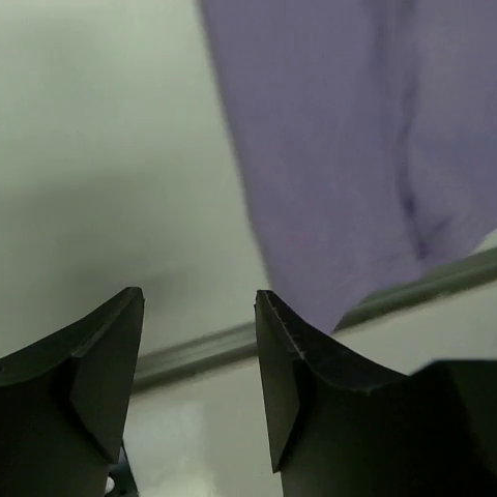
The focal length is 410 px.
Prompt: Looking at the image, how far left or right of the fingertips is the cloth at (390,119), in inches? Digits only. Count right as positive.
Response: 4.4

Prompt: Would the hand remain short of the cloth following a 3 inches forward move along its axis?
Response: Yep

